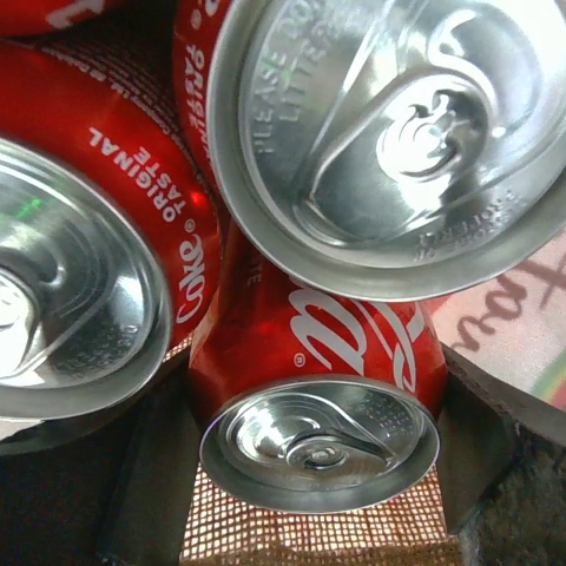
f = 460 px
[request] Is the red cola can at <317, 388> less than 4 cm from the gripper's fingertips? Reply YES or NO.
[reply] NO
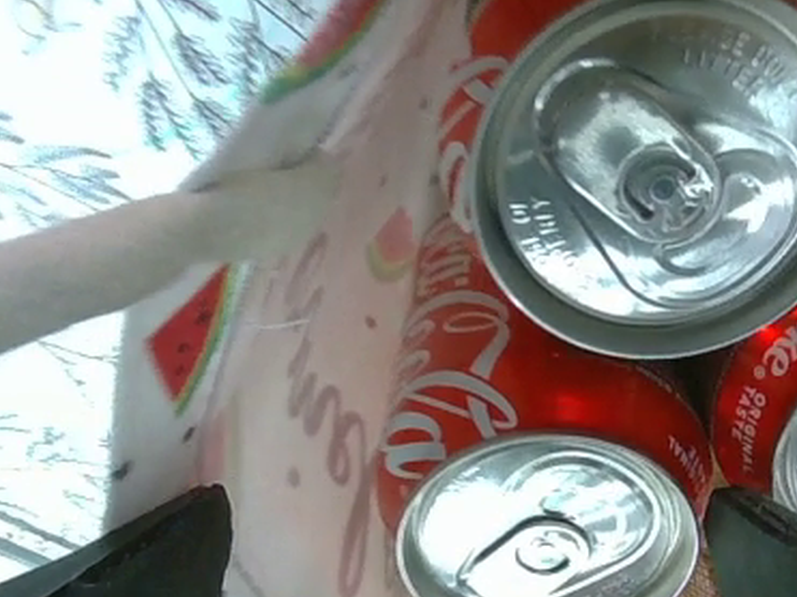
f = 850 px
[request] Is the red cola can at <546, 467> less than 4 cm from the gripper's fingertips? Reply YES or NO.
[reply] YES
